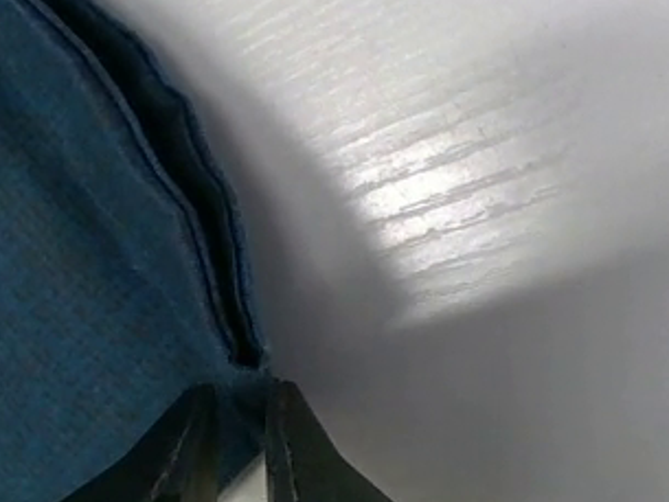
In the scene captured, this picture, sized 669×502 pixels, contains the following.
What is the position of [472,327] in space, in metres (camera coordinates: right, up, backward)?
(0.022, -0.012, -0.140)

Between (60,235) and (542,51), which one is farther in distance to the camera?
(60,235)

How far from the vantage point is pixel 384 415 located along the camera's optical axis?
148 mm

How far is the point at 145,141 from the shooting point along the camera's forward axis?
0.481 feet

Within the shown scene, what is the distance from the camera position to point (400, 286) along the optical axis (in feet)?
0.471

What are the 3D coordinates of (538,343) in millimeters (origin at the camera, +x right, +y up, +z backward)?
(31, -14, -136)

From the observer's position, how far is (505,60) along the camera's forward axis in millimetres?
132

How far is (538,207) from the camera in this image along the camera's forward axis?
13.3cm

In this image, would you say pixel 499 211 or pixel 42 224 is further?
pixel 42 224

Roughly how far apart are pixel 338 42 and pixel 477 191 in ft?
0.108

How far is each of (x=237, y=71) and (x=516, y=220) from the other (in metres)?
0.054

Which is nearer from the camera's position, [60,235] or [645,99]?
[645,99]

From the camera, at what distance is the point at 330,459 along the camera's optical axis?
4.15 inches

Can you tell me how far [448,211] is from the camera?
0.139 meters

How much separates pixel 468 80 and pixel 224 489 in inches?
3.36

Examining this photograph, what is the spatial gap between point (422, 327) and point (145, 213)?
0.167 ft

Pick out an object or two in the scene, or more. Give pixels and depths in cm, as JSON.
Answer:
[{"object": "white table", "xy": [621, 88], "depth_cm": 12.7}]

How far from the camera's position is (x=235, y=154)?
0.500 ft
